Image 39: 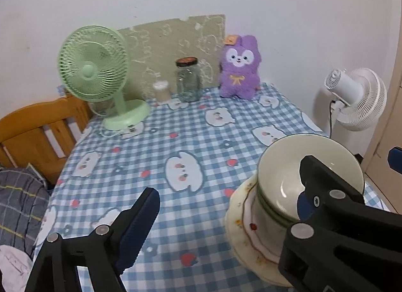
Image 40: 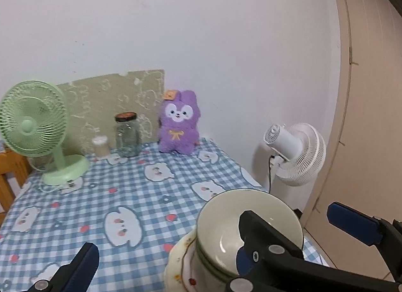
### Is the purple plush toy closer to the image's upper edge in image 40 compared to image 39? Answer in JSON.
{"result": "no"}

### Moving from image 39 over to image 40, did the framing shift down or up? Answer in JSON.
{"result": "up"}

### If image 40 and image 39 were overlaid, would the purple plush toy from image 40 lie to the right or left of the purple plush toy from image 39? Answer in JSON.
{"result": "left"}

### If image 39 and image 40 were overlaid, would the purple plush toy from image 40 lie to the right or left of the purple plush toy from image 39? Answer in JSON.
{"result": "left"}

